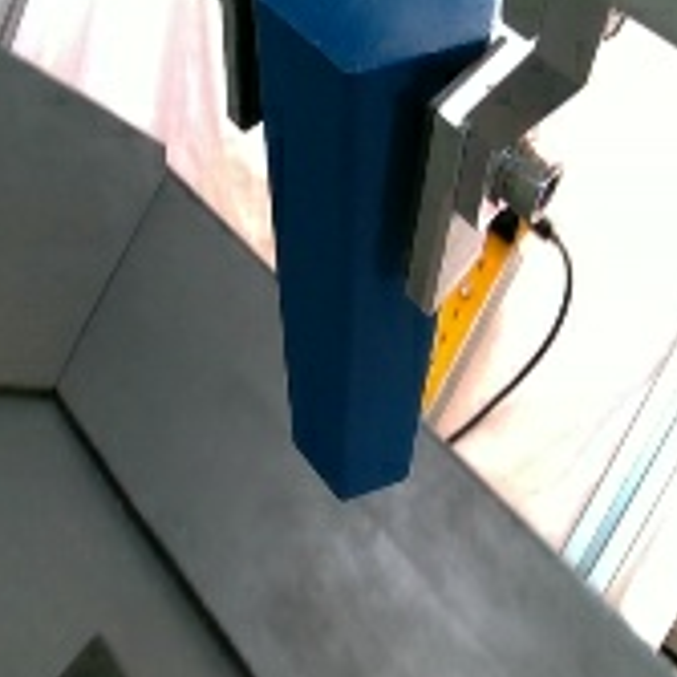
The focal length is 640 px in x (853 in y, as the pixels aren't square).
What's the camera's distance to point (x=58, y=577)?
37.3 cm.

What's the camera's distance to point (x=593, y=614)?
45.4 cm.

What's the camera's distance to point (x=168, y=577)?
44.2 cm.

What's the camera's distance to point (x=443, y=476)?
49.7 cm.

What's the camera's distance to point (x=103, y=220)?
56.3 cm.

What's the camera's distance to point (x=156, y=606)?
41.3 cm.

